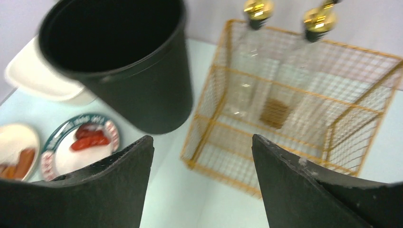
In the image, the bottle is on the right.
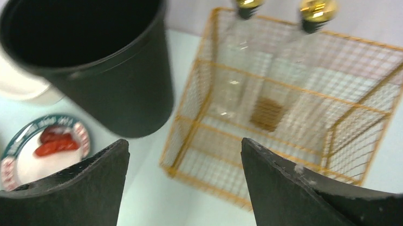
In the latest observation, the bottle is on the right.
